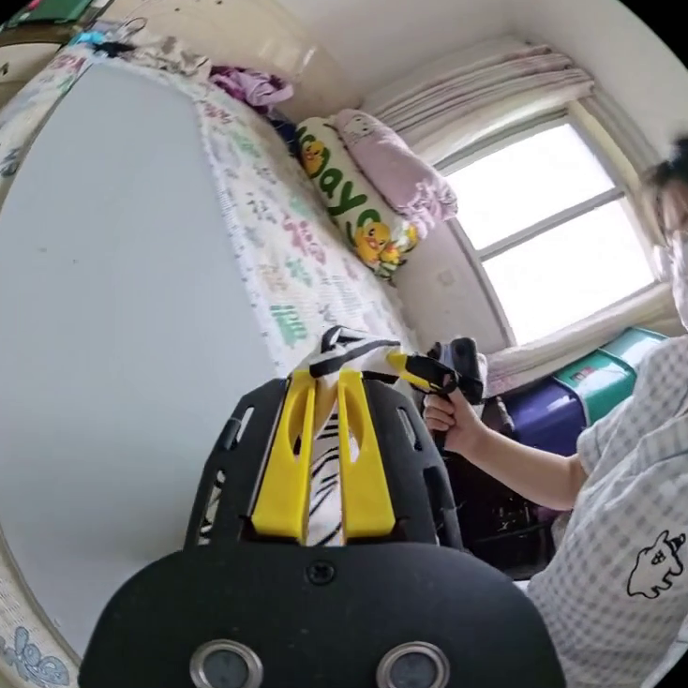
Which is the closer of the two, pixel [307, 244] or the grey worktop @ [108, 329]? grey worktop @ [108, 329]
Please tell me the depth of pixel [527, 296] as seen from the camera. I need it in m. 1.388
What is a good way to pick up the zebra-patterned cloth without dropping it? Pinch a thick fold of the fabric firmly and lift it slowly so it doesn't slip or snag.
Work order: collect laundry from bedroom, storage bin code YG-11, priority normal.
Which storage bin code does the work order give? YG-11
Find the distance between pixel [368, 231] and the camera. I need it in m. 1.039
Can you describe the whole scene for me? A black and yellow gripper is in the foreground, with black-and-white striped fabric at its jaws. Beyond it are a large flat grey surface and a patterned bedcover, with pillows near a bright window. On the right, a person in a checked top holds a black and yellow hand-held device.
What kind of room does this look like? A bedroom
